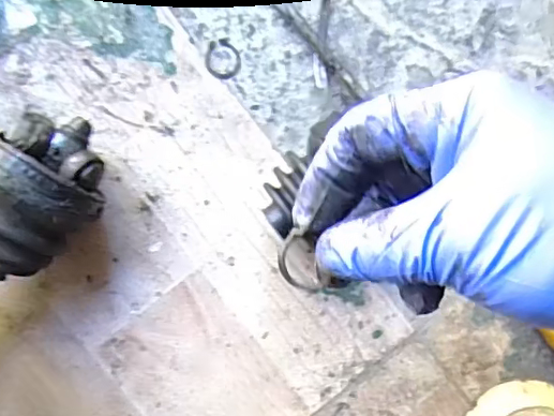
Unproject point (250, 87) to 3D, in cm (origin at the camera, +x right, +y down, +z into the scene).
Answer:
(-2.0, -8.9, 44.9)

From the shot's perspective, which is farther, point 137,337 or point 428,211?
point 137,337

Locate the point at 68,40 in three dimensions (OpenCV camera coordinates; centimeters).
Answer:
(-14.9, -12.0, 42.9)

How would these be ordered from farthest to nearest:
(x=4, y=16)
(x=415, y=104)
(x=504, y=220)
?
1. (x=4, y=16)
2. (x=415, y=104)
3. (x=504, y=220)

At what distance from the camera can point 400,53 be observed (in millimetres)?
464

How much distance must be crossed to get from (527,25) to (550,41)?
2.3 cm

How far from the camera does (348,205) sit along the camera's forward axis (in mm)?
249

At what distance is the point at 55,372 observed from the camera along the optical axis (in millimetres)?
439

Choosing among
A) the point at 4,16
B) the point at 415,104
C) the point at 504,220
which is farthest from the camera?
the point at 4,16

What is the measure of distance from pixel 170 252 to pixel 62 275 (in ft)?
0.261

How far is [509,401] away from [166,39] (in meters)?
0.363

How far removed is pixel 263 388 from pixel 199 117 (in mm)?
208

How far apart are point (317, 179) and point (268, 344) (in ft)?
0.800

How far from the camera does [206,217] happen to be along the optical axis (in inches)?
17.64

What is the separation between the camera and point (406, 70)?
465 mm

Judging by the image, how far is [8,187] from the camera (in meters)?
0.349

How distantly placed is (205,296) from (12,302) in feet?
0.455

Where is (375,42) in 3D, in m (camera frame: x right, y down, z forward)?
(0.074, -0.124, 0.461)

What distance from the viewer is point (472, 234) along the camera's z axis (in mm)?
199

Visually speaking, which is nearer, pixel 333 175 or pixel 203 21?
pixel 333 175

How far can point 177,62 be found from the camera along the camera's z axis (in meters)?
0.440

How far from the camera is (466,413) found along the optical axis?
0.475 meters

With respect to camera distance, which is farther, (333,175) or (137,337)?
(137,337)
